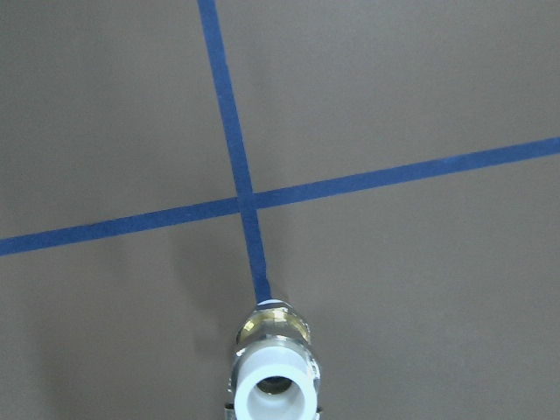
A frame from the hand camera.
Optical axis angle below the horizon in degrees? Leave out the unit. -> 86
